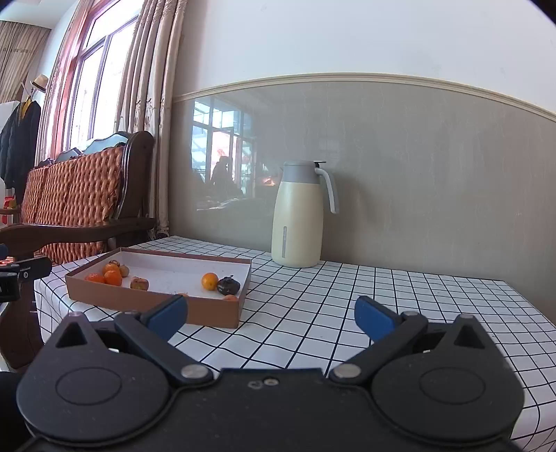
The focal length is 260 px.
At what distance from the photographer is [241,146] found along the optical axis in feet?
2.714

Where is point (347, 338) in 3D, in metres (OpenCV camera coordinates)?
(0.109, 0.148, 0.350)

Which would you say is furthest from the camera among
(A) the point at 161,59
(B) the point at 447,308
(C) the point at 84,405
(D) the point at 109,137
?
(D) the point at 109,137

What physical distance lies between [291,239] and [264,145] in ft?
1.119

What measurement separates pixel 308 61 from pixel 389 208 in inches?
21.26

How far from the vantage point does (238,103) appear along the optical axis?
31.74 inches

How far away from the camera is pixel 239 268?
1.836 feet

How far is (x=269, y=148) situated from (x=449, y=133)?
0.561 m

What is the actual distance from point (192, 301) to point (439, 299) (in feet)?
1.615

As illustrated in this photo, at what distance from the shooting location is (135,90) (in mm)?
876

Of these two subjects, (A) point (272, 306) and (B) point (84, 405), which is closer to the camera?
(B) point (84, 405)

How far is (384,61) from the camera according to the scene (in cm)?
61.7

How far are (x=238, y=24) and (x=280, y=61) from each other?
0.969 ft

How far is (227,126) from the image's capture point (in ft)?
2.744

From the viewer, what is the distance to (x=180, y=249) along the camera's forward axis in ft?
2.519

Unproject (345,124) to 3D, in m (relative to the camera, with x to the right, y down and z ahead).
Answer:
(0.212, -0.329, 0.690)

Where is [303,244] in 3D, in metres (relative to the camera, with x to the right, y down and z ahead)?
(0.076, 0.018, 0.649)

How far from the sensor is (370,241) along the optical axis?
715 mm

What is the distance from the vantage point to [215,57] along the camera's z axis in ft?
2.735

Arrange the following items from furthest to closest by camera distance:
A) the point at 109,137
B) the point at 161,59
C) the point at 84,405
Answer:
the point at 109,137 → the point at 161,59 → the point at 84,405

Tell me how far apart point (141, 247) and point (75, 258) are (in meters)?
0.449

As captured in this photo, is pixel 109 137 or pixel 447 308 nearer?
pixel 447 308

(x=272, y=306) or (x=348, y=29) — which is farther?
(x=348, y=29)
